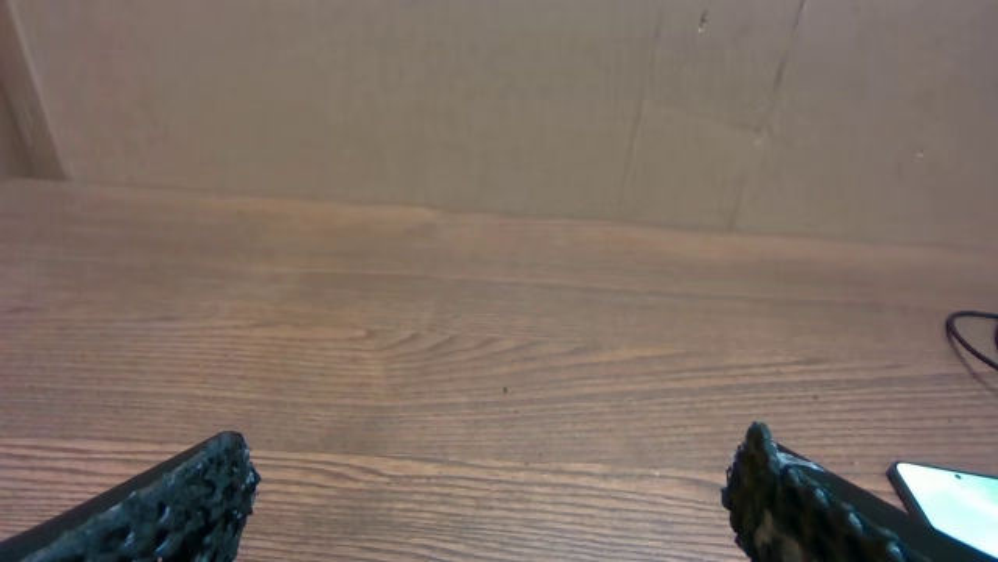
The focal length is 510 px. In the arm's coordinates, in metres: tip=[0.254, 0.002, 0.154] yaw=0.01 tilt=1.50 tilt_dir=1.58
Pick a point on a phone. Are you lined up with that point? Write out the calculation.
Phone: at (947, 497)
Going straight down, the gripper lands: below the picture
Gap right in the picture ≈ 0.278 m
Gap up in the picture ≈ 0.128 m
Picture right, in the arm's axes = (cos(yaw), sin(yaw)) = (cos(0.01), sin(0.01)) = (1.000, 0.010)
Picture up, in the arm's axes = (-sin(yaw), cos(yaw)) = (-0.010, 1.000)
Move = gap right * picture right + gap up * picture up = 0.278 * (1.000, 0.010) + 0.128 * (-0.010, 1.000) = (0.277, 0.131) m
New position = tip + move = (0.254, 0.002) + (0.277, 0.131) = (0.531, 0.133) m
Length of the move = sqrt(0.277^2 + 0.131^2) = 0.306 m
Lined up (within 0.02 m)? 0.306 >= 0.02, so no
